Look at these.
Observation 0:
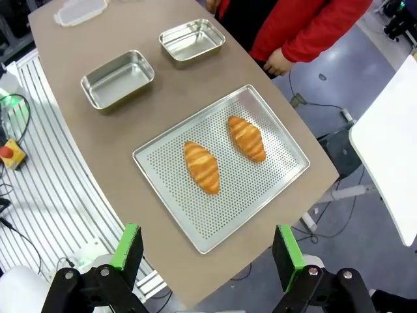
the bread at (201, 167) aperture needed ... 0.072 m.
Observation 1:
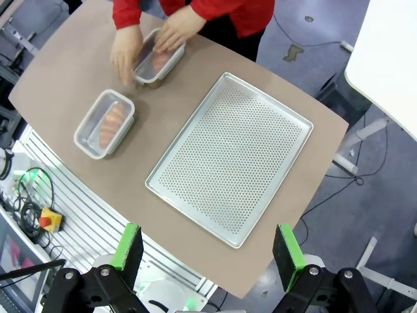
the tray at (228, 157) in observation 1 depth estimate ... 0.633 m.
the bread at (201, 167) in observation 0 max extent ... 0.131 m.
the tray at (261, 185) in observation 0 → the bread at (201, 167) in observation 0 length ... 0.179 m.
